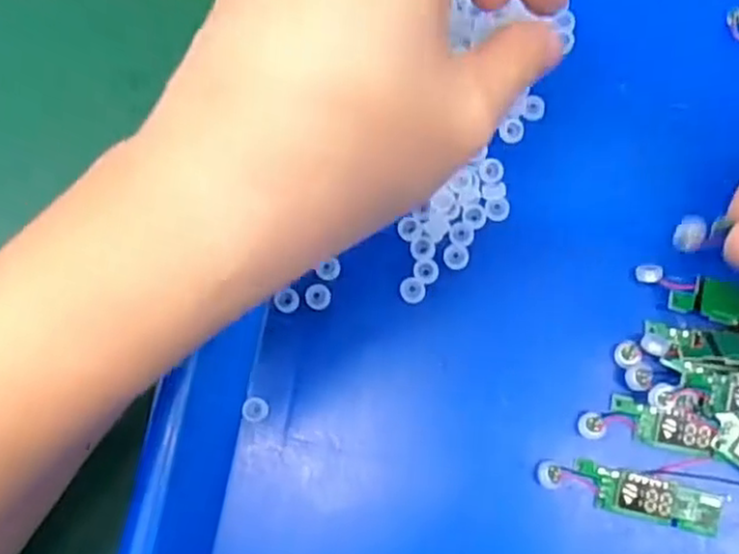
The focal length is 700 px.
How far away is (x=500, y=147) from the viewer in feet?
0.754

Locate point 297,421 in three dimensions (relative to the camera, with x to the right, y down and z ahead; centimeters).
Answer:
(-2.3, 4.6, 22.4)

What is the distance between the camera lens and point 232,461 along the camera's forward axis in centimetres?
21.8

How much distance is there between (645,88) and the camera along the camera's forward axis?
23.6cm

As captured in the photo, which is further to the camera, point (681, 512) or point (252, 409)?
point (252, 409)

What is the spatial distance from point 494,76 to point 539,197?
0.064m

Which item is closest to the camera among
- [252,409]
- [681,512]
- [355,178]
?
[355,178]

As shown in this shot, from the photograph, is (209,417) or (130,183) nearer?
(130,183)

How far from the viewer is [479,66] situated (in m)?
0.169

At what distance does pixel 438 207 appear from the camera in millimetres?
226

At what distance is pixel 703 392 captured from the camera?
7.78 inches

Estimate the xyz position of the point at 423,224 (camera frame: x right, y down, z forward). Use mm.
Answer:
(17, -17, 226)

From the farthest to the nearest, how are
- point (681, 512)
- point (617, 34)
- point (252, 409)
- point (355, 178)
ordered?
point (617, 34) > point (252, 409) > point (681, 512) > point (355, 178)

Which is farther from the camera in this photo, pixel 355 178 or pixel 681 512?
pixel 681 512

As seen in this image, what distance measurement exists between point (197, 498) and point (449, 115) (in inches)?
5.22

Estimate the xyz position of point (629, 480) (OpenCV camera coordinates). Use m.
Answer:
(0.076, 0.059, 0.200)

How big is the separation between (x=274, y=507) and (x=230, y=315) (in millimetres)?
94

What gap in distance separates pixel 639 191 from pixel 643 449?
0.267 ft

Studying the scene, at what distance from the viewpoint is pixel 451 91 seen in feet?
0.516

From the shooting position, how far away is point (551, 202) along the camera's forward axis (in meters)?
0.226

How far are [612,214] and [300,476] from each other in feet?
0.425

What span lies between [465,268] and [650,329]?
0.060 metres

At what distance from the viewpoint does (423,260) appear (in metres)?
0.224
